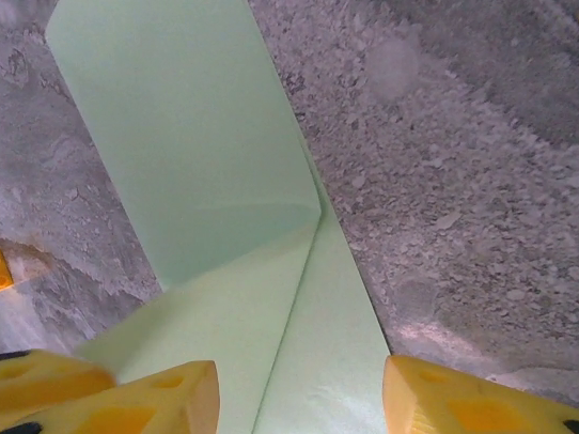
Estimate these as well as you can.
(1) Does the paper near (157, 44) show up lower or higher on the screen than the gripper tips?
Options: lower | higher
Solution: higher
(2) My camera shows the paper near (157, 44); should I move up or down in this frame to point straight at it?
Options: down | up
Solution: up
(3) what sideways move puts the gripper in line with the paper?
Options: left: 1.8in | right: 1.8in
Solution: left: 1.8in
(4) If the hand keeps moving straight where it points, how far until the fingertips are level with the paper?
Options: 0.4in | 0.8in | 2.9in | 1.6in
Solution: 2.9in
